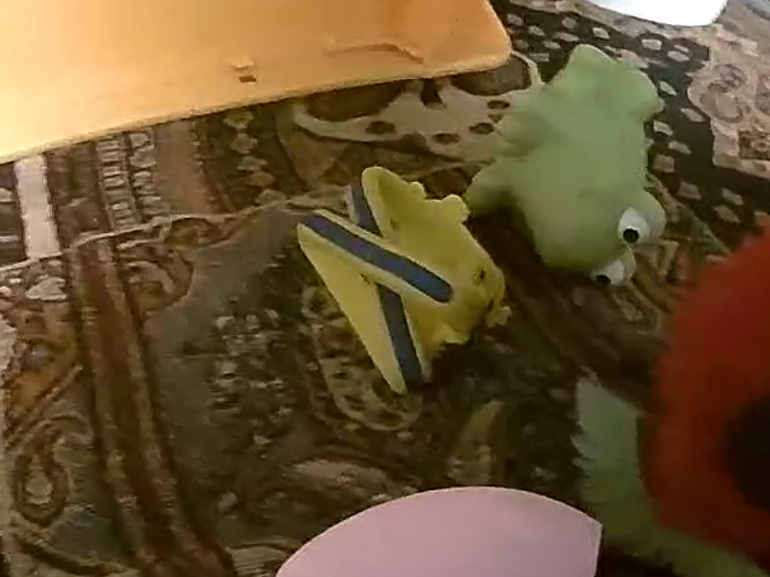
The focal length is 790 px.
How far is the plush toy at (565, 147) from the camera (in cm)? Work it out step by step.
Actual size ≈ 4.6 cm
Opposite edges: (511, 109), (665, 219)
Size in the image = √((665 - 511)² + (219 - 109)²) = 189 px
Depth = focal length · actual size / size in the image = 790 · 4.6 / 189 = 19.2 cm
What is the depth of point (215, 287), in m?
0.184
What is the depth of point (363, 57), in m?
0.241
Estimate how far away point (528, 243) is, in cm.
21.0
